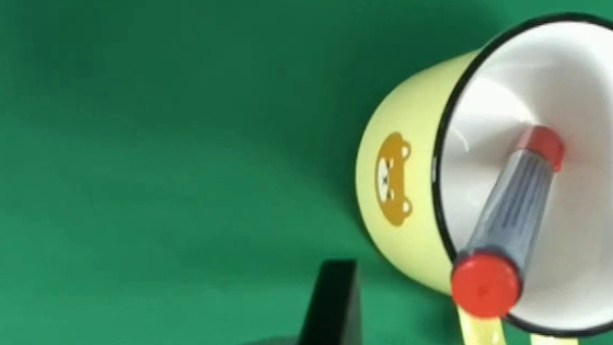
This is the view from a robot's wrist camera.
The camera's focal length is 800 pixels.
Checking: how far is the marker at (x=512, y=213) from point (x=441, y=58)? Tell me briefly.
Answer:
~4.0 in
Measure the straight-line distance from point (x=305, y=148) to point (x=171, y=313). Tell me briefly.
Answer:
~2.9 in
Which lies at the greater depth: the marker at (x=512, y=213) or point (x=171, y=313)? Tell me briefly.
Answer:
point (x=171, y=313)
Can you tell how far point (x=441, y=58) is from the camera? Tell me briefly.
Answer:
12.1 in or so.
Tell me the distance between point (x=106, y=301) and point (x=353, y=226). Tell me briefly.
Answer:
roughly 3.5 in
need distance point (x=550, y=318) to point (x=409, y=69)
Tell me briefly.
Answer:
Somewhere around 4.5 in.
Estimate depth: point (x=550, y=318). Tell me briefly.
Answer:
Its depth is about 9.2 in.
